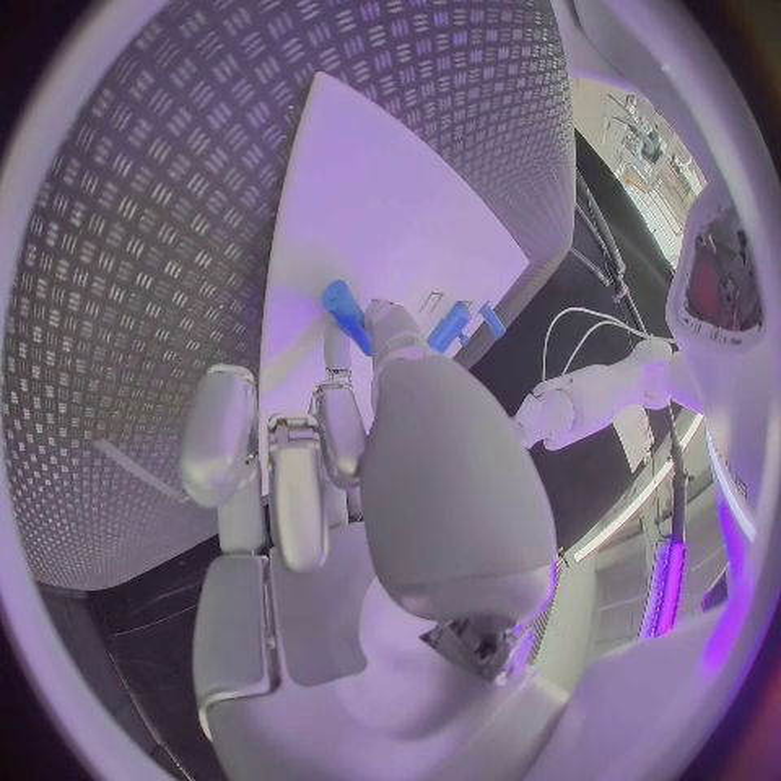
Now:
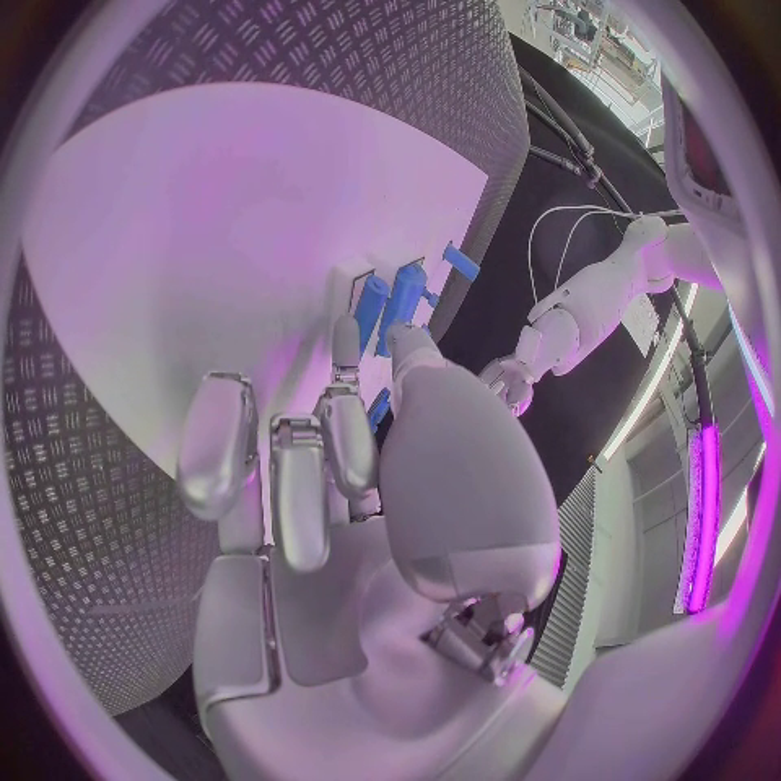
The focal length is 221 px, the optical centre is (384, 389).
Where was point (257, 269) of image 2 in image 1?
[391, 255]
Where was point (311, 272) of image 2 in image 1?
[410, 276]
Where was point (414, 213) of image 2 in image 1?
[473, 269]
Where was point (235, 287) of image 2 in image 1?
[378, 257]
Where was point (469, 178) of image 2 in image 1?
[515, 258]
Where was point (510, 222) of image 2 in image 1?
[536, 306]
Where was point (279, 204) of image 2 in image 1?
[417, 226]
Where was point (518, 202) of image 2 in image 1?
[548, 291]
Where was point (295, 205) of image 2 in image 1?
[423, 232]
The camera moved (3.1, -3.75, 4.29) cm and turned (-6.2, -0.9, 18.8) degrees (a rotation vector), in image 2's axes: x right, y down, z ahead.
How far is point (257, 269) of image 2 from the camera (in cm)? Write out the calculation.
In image 1: (391, 255)
Lens distortion: too large to triangulate
Depth ≈ 7.0 cm
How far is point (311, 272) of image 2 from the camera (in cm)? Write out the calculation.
In image 1: (410, 276)
Lens distortion: too large to triangulate
Depth ≈ 9.6 cm
